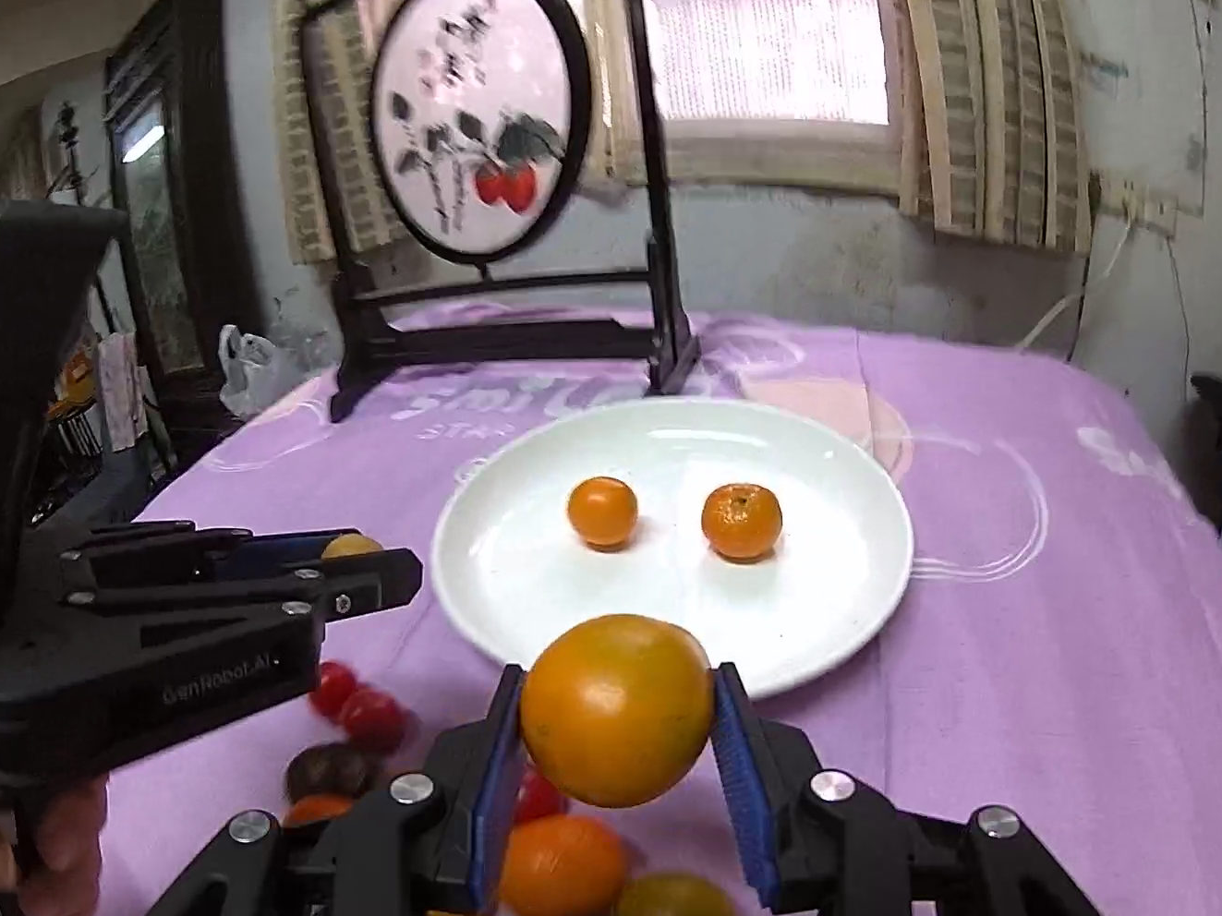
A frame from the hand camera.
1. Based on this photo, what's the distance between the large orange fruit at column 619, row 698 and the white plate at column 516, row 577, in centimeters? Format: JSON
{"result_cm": 21.7}
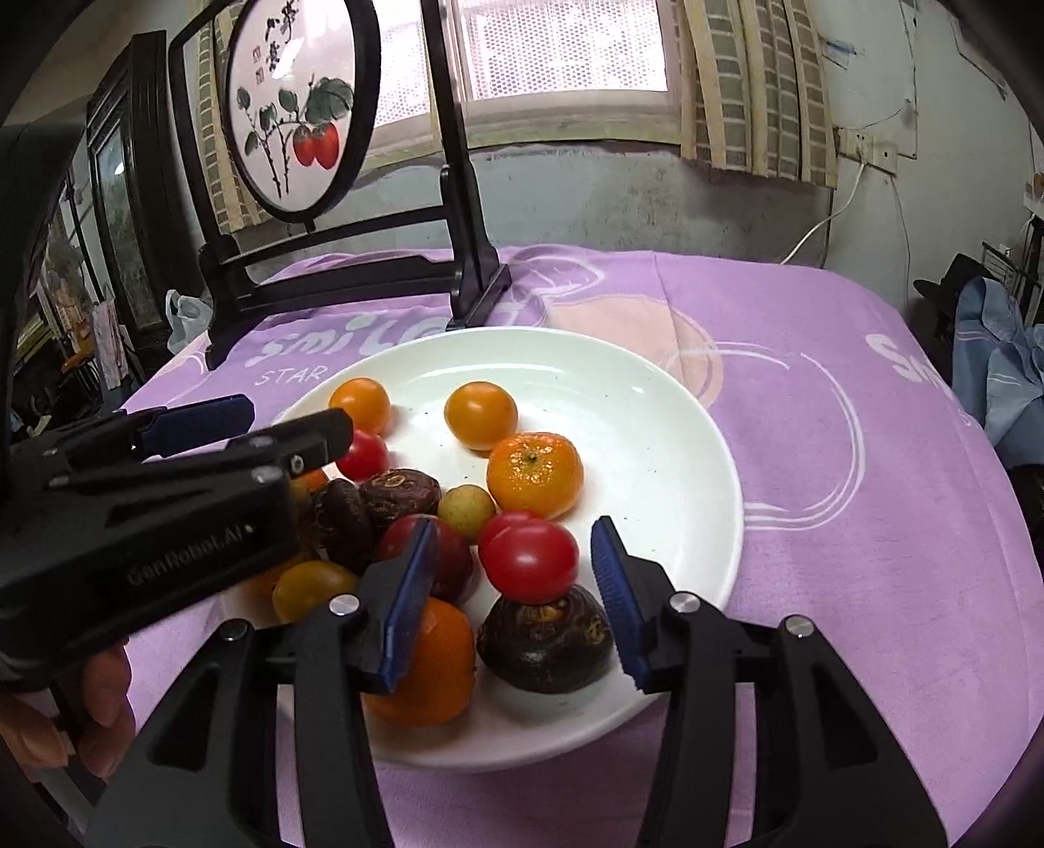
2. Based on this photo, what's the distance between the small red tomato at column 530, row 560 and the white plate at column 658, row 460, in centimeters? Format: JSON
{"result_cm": 9.9}
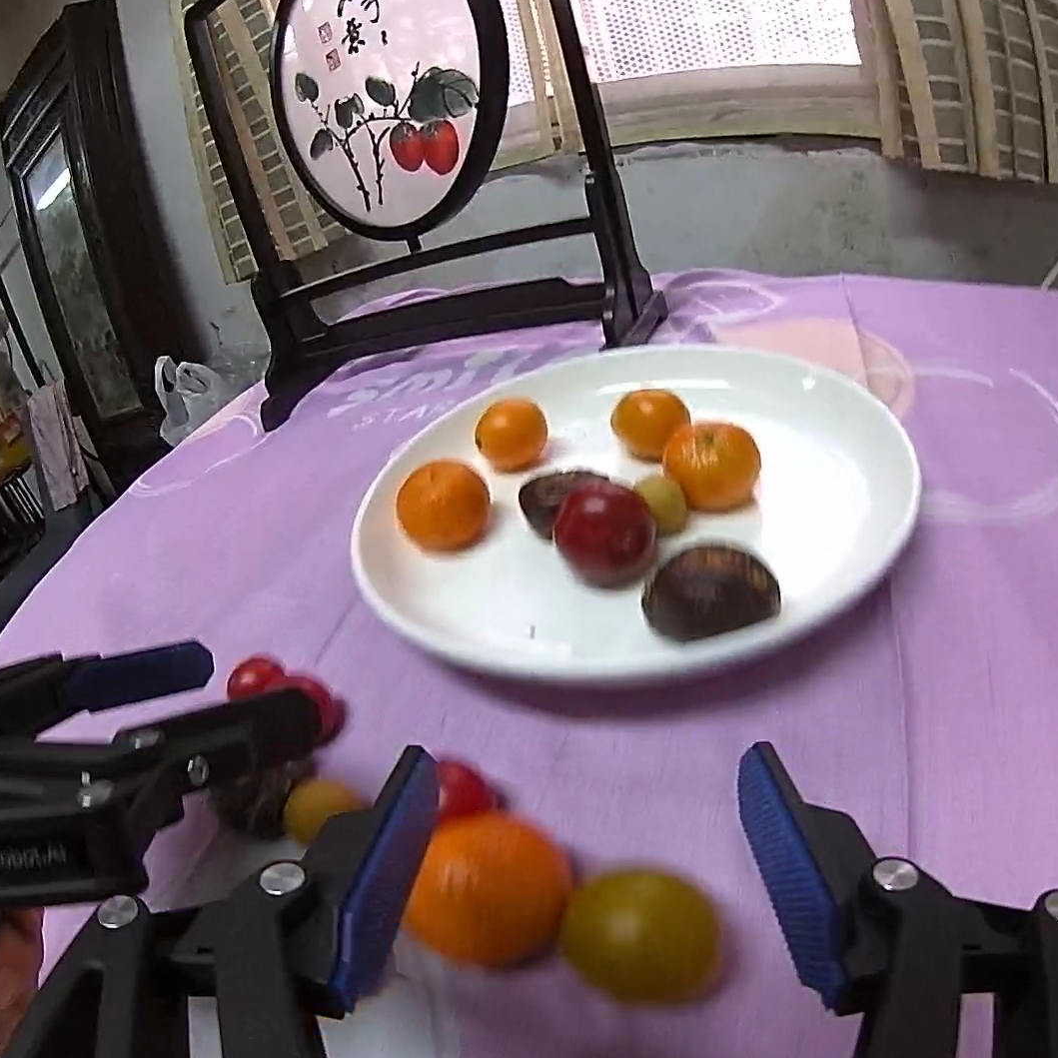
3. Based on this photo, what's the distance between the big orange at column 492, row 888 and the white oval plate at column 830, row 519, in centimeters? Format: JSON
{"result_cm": 19.5}
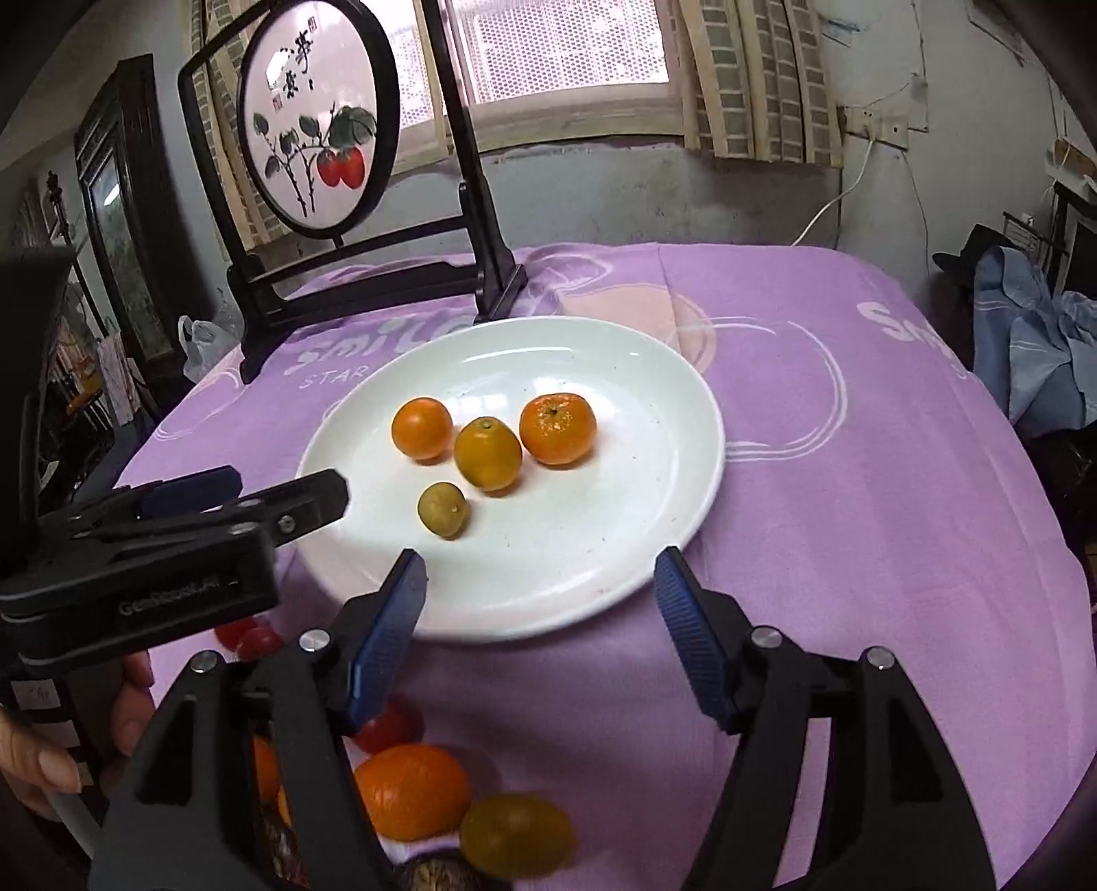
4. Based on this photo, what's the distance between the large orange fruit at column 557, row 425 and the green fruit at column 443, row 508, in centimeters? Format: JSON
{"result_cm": 7.4}
